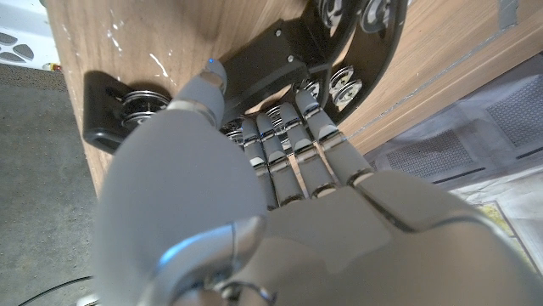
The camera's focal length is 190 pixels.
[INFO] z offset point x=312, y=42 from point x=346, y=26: 24 millimetres
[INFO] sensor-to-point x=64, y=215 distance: 897 millimetres
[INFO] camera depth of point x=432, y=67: 293 millimetres
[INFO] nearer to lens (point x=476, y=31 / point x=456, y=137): point x=476, y=31
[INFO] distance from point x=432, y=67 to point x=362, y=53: 208 millimetres
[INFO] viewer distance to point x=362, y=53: 176 millimetres
